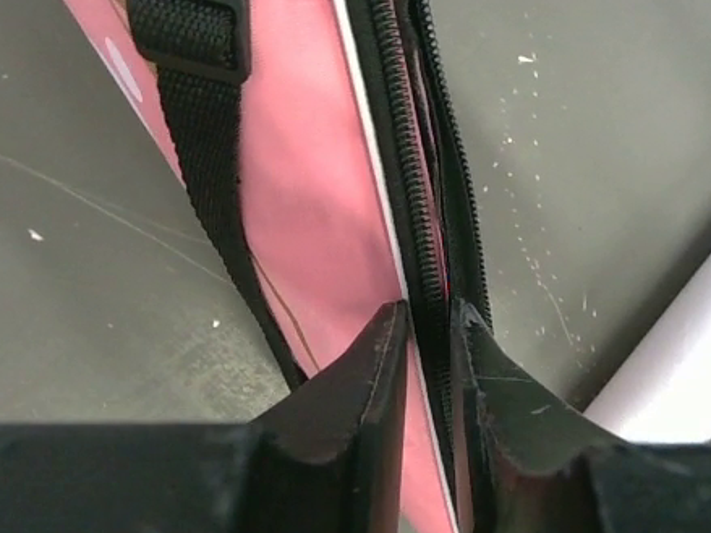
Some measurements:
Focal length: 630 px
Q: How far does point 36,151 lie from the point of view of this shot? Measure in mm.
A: It's about 293 mm away.
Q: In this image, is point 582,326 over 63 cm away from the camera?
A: No.
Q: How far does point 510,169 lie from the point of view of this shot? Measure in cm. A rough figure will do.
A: Estimated at 37 cm.
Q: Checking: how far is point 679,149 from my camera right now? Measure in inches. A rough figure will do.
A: Its depth is about 16 in.
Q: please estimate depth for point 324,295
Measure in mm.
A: 153 mm from the camera.
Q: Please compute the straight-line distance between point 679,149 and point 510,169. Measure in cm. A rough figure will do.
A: It's about 13 cm.
